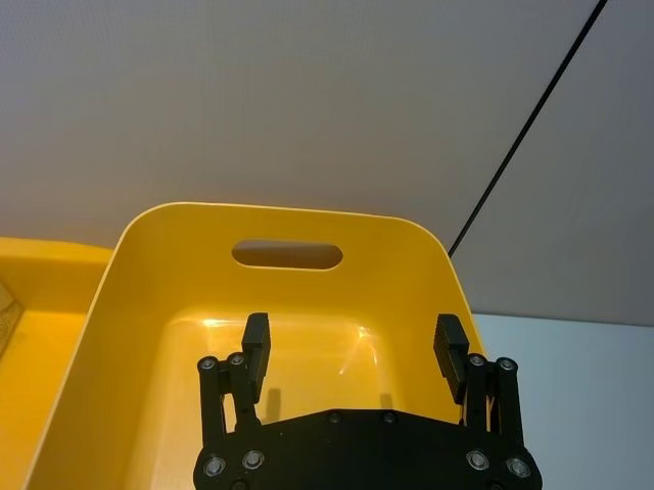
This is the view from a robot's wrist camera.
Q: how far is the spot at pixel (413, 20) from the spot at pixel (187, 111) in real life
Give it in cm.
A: 12.9 cm
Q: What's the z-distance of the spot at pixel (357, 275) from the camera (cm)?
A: 31.6 cm
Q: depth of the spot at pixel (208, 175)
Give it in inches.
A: 10.2 in
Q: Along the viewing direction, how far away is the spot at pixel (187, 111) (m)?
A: 0.224 m
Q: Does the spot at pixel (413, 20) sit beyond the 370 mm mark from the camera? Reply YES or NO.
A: NO
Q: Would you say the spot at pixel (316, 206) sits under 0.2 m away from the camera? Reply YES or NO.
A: NO
